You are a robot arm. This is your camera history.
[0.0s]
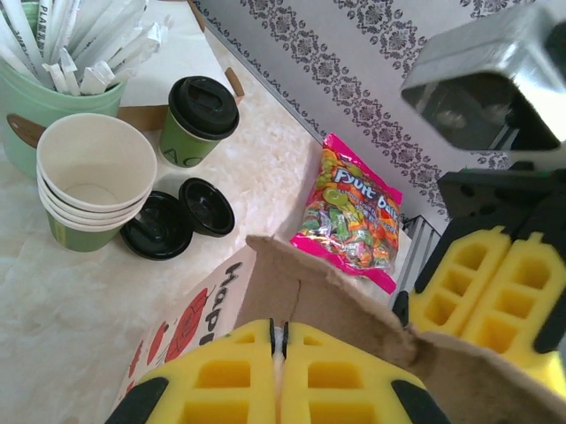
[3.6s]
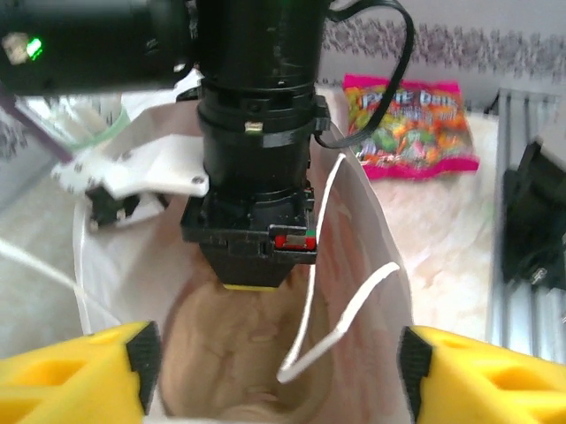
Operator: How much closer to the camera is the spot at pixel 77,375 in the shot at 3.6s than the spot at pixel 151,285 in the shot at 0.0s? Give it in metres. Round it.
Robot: 0.35 m
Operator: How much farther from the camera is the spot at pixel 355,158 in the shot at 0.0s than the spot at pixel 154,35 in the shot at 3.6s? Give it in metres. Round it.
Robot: 0.55 m
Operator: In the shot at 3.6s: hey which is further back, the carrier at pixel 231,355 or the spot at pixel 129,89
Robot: the carrier at pixel 231,355
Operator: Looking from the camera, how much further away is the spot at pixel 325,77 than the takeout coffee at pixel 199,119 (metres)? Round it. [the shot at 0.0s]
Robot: 0.29 m
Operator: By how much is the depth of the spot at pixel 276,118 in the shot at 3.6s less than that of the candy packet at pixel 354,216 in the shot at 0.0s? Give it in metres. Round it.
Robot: 0.42 m
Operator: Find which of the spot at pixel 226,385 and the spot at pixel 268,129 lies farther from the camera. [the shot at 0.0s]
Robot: the spot at pixel 268,129
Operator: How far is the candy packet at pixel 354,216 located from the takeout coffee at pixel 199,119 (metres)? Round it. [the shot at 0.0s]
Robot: 0.30 m
